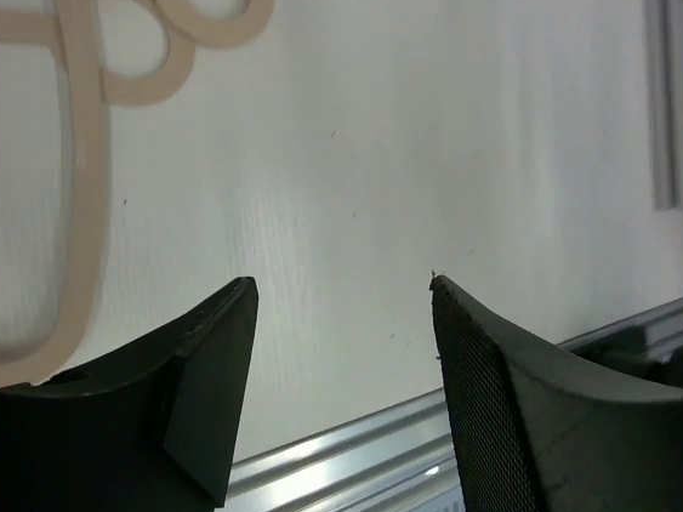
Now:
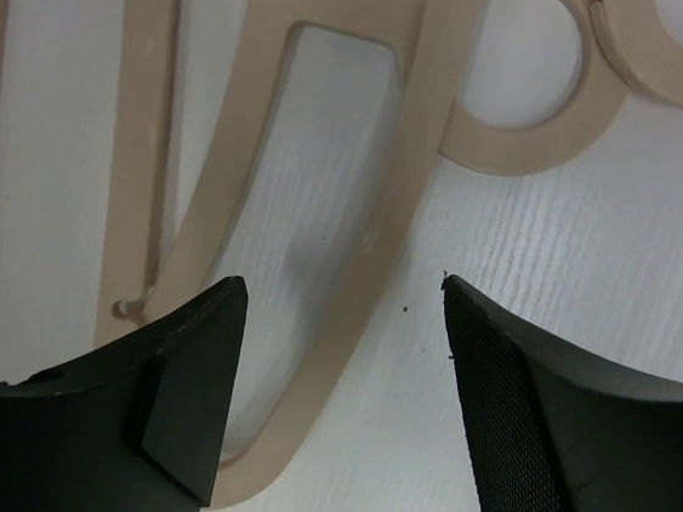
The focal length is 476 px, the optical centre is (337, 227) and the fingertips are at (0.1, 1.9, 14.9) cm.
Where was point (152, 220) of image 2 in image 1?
out of view
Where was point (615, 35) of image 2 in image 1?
[173, 16]
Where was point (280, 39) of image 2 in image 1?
out of view
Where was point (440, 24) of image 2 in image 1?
[73, 26]
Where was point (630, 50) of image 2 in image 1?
[184, 22]
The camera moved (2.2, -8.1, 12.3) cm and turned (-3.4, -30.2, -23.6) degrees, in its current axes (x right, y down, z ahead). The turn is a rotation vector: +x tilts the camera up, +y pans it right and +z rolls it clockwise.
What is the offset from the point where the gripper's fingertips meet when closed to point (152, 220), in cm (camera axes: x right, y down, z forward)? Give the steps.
Match in image 1: out of view, so can't triangulate
Depth ~ 16.9 cm
Right of the camera = (x - centre x) * depth / focal length = (152 - 337) * 16.9 / 476 = -6.6 cm
Down from the camera = (y - centre y) * depth / focal length = (220 - 227) * 16.9 / 476 = -0.2 cm
Offset = (right, down, depth) - fingertips = (-6.6, -0.2, 16.9) - (0.1, 1.9, 14.9) = (-6.7, -2.1, 2.0) cm
Would the fingertips close on that exact spot? no
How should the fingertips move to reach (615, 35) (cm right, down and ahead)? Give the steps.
Match in image 1: (173, 16)
Lens distortion: too large to triangulate
Depth ~ 15.0 cm
Right of the camera = (x - centre x) * depth / focal length = (615 - 337) * 15.0 / 476 = 8.8 cm
Down from the camera = (y - centre y) * depth / focal length = (35 - 227) * 15.0 / 476 = -6.1 cm
Offset = (right, down, depth) - fingertips = (8.8, -6.1, 15.0) - (0.1, 1.9, 14.9) = (8.7, -8.0, 0.1) cm
Would the fingertips close on that exact spot? no
